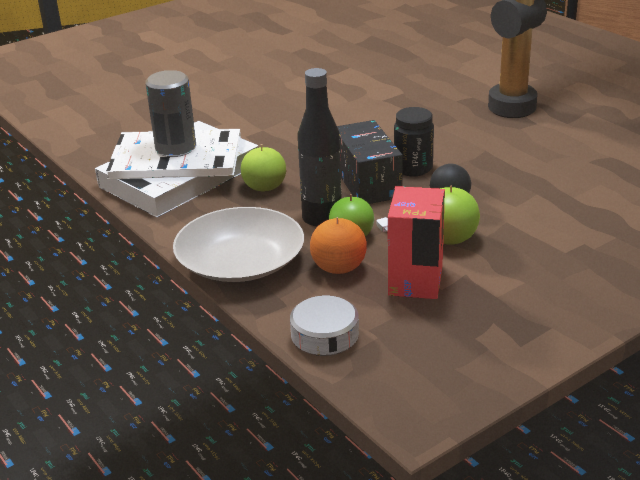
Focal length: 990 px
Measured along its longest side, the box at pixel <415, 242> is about 0.5ft.
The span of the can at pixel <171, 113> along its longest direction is 0.4ft.
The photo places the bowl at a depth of 4.7ft.
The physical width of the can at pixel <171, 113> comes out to 0.2ft.
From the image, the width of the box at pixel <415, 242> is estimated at 0.2ft.
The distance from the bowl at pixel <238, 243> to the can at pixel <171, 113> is 0.8ft.
